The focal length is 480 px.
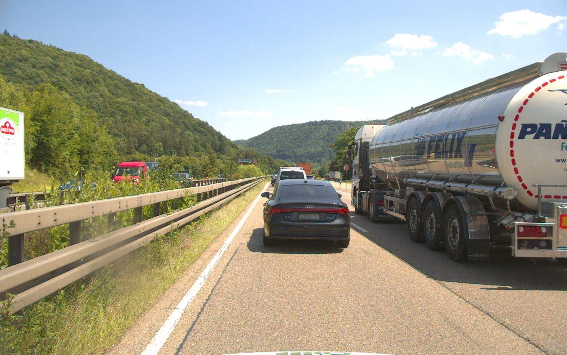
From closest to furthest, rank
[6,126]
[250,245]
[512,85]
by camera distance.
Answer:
[512,85], [250,245], [6,126]

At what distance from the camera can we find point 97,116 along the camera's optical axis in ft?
234

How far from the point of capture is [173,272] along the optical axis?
6979 mm

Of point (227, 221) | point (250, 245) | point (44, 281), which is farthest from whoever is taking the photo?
point (227, 221)

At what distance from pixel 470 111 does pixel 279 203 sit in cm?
405

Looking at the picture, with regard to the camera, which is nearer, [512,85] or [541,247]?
[541,247]

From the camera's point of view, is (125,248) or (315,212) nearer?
(125,248)

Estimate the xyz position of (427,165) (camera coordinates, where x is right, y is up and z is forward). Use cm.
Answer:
(332, 20, 1136)

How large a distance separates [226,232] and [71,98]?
56.2 m

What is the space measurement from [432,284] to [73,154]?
56763mm

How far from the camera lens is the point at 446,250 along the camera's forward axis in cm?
964

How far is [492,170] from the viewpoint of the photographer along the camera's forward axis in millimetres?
7992

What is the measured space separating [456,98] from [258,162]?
166 ft

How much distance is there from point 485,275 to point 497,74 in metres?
4.10

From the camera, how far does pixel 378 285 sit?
6865mm

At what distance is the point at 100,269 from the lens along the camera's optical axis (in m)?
5.35

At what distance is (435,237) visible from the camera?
10.0 metres

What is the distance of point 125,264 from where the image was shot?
6.74 metres

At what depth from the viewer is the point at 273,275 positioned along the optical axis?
731 cm

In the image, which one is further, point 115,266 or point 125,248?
point 125,248

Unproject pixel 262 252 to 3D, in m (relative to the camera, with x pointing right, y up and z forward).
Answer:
(-0.52, -1.48, 9.53)

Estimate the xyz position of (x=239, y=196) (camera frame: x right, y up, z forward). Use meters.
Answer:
(-2.71, -1.19, 26.80)

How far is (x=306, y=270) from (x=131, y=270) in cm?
270
